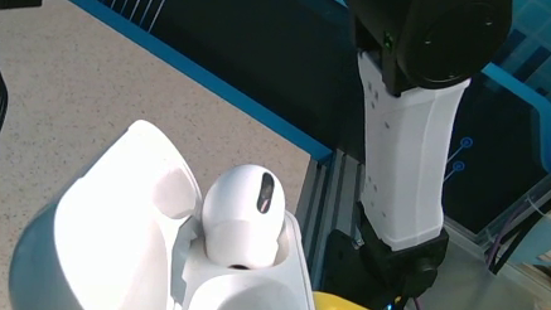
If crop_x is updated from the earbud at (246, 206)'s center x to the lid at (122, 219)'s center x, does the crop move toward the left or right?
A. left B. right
A
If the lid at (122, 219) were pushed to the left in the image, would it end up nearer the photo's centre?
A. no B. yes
A
